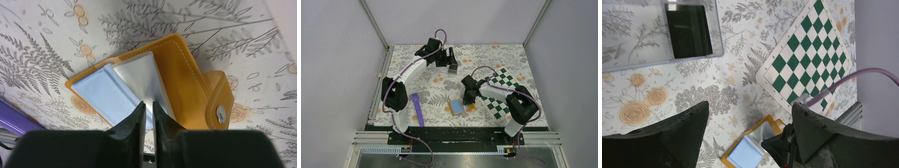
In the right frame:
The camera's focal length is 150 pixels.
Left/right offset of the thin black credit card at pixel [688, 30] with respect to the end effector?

10.4 cm left

